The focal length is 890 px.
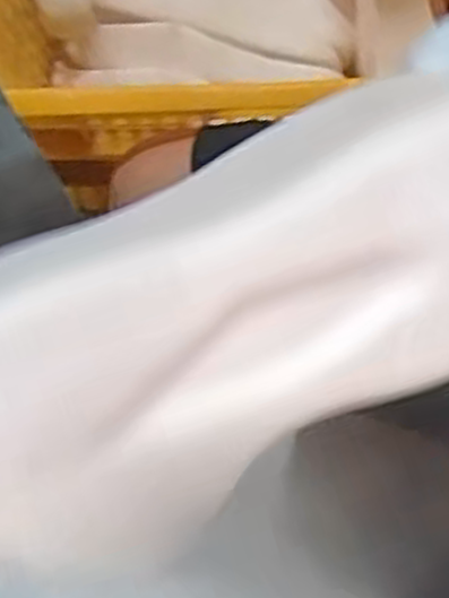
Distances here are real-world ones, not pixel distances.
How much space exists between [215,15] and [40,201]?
357 millimetres

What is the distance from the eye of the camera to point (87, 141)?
0.736 meters

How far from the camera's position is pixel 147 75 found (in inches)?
34.38

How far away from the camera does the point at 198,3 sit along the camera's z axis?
848mm

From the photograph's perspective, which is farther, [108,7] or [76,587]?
[108,7]

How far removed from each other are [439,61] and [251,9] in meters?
0.561

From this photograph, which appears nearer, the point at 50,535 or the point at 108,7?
the point at 50,535

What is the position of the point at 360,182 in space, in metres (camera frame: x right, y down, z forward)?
(0.039, -0.034, 0.260)

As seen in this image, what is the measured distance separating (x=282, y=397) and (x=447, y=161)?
0.087 m

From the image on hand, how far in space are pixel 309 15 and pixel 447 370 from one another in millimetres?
619

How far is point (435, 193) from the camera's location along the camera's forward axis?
26.6 cm

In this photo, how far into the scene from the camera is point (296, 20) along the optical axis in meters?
0.838

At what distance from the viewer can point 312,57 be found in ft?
2.769

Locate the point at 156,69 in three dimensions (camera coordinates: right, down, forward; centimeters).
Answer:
(-6.8, -22.9, 87.1)

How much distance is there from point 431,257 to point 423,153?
0.104 feet

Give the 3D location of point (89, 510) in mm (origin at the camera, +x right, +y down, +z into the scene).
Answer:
(-39, 61, 255)

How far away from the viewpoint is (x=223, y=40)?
85.4 cm

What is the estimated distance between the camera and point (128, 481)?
0.260 m

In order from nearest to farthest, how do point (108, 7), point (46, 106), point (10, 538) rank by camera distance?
1. point (10, 538)
2. point (46, 106)
3. point (108, 7)

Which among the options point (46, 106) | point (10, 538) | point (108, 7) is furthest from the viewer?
point (108, 7)

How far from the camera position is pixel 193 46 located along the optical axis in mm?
861
